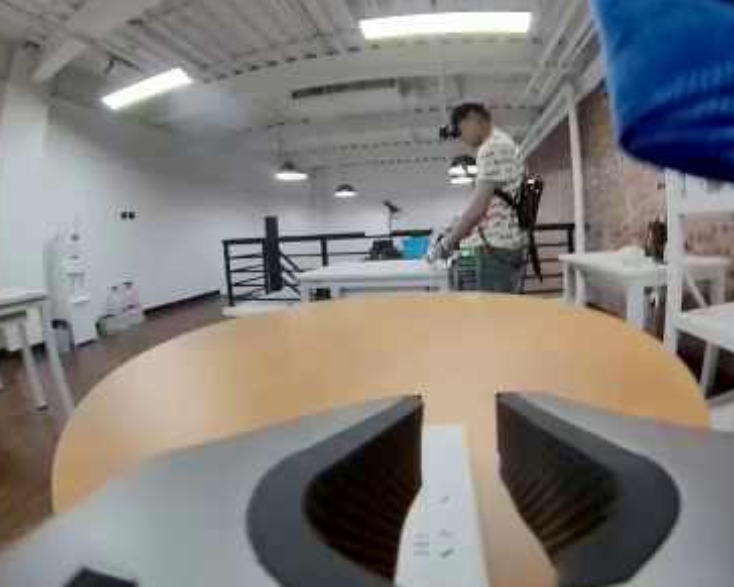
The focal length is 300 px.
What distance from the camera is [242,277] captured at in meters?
4.002

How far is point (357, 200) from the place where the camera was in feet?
15.877

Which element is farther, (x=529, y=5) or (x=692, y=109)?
(x=529, y=5)

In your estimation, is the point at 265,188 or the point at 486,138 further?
the point at 265,188

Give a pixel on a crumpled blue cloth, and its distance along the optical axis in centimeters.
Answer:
(692, 63), 4.2 centimeters

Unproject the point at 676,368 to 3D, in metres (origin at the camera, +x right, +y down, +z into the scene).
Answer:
(0.436, 0.132, 0.301)

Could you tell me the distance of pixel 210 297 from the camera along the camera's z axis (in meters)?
4.481

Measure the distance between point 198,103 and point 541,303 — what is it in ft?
14.016

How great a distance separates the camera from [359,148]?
462.5 cm

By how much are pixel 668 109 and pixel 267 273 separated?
405.7 cm

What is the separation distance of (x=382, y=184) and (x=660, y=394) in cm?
481.9

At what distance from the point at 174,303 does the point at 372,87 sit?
3.643 meters

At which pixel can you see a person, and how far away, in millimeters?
(491, 200), 1304 millimeters

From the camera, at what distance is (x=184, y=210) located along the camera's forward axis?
157.10 inches

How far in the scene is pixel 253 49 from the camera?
2.587 metres

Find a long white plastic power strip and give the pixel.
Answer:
(448, 535)

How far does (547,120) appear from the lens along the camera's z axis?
3.028 meters

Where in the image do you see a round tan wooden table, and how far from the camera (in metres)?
(291, 366), 0.536 metres

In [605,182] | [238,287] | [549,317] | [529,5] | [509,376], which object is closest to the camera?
[509,376]

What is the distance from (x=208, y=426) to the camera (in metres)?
0.369

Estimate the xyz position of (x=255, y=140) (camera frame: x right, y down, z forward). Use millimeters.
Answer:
(-1845, -2312, 4460)
